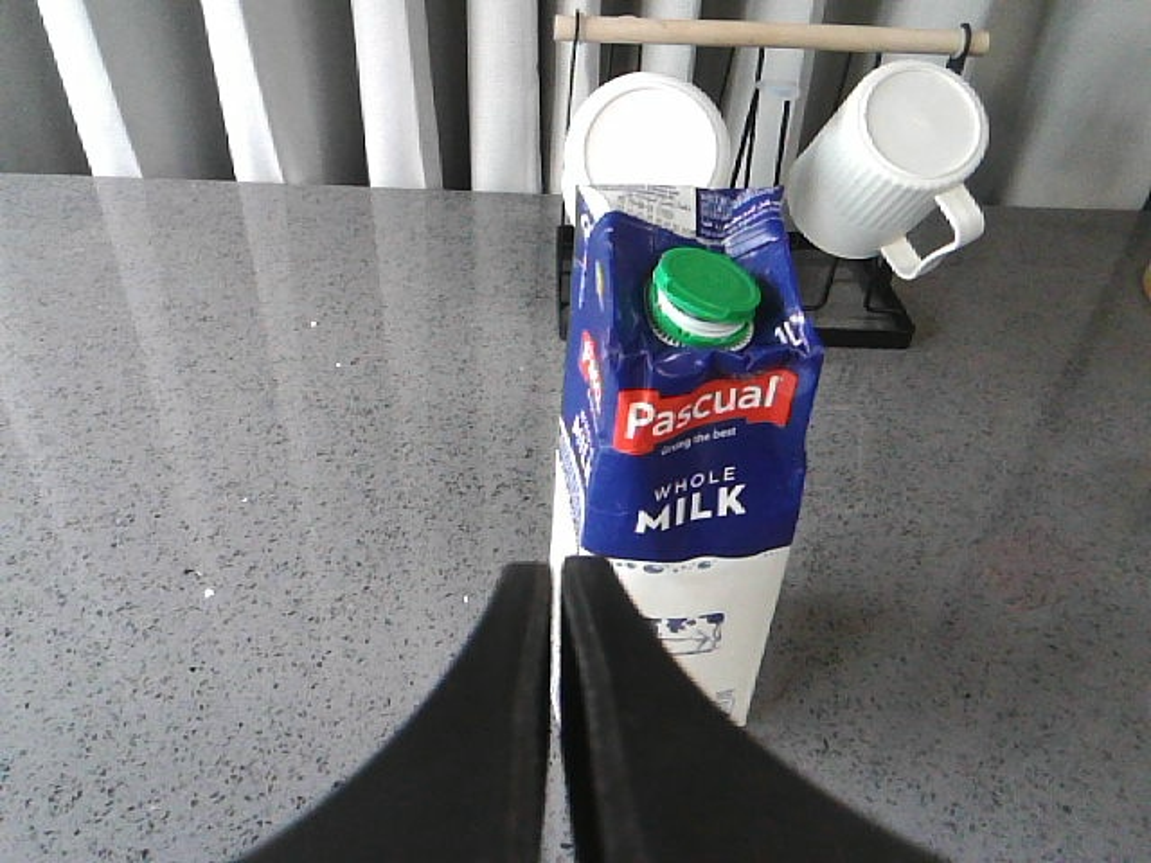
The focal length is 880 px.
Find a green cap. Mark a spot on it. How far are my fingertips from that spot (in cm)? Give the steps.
Where the fingertips would meet: pixel (572, 647), depth ≈ 11.6 cm
Green cap: pixel (702, 295), depth ≈ 23.8 cm
Ahead = object depth − fingertip depth = 23.8 − 11.6 = 12.2 cm
Right of the fingertips ≈ 3.5 cm
Down from the fingertips ≈ -6.0 cm
Straight-line distance = √(ahead² + right² + down²) = √(12.2² + 3.5² + (-6.0)²) = 14.0 cm
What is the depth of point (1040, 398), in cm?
53.2
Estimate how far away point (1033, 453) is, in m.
0.492
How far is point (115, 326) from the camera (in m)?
0.551
